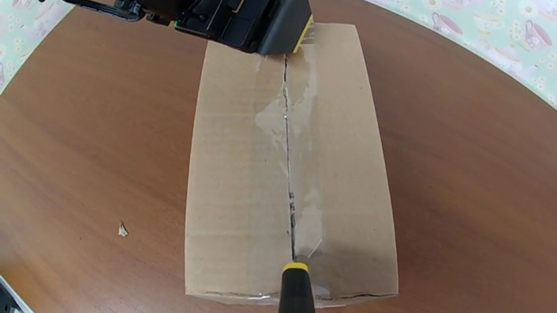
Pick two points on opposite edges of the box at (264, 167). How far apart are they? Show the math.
Actual size ~ 12.6 cm
Endpoints: (189, 172), (383, 161)
Size in the image = sqrt((383 - 189)**2 + (172 - 161)**2) = 194 px
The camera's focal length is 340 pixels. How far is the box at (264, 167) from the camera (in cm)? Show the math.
Depth = focal length * actual size / size in the image = 340 * 12.6 / 194 = 22.1 cm
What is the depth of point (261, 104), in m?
0.23
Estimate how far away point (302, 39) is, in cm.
23.5
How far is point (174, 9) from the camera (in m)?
0.19
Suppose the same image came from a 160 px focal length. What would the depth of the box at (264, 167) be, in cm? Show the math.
Depth = focal length * actual size / size in the image = 160 * 12.6 / 194 = 10.4 cm
